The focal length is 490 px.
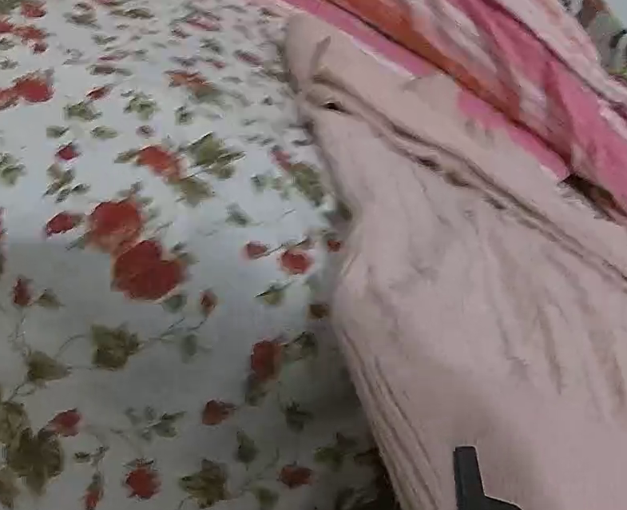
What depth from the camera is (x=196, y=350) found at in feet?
0.51

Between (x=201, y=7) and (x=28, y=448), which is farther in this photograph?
(x=201, y=7)

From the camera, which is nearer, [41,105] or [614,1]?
[41,105]

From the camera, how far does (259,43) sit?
1.191 ft

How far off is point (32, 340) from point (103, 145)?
3.19 inches

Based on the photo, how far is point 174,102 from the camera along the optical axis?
0.22 m

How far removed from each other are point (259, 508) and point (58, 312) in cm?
9.0

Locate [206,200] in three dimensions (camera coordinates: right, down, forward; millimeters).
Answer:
(-42, -22, 189)

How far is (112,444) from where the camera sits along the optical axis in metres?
0.14

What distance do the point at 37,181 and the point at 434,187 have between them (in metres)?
0.22

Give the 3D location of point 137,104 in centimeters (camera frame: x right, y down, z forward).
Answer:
(-8.1, -6.8, 20.5)

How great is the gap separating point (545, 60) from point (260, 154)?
49.0 cm

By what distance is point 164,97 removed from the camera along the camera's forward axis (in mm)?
219

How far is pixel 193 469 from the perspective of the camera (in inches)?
5.63

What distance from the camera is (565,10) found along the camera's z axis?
0.60m

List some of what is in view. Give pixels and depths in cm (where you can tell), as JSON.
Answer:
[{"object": "pale pink ribbed garment", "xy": [507, 324]}, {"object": "rose-print sheet", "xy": [42, 227], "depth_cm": 14.6}]

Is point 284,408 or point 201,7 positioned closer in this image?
point 284,408

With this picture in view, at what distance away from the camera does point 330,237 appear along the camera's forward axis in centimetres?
21.1
